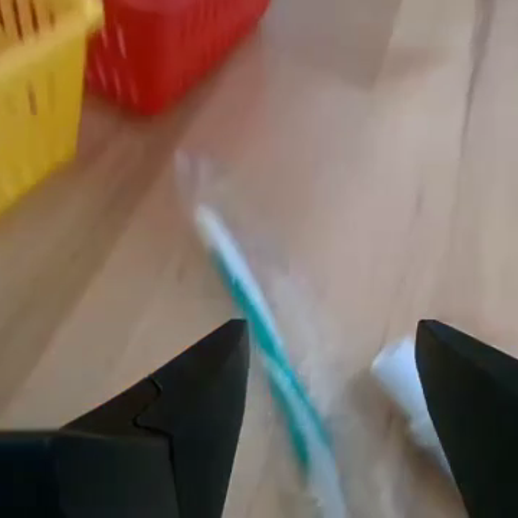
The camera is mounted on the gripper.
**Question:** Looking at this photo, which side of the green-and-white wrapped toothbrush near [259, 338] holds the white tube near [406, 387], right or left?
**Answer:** right

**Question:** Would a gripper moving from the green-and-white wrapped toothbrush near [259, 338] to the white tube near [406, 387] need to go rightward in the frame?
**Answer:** yes

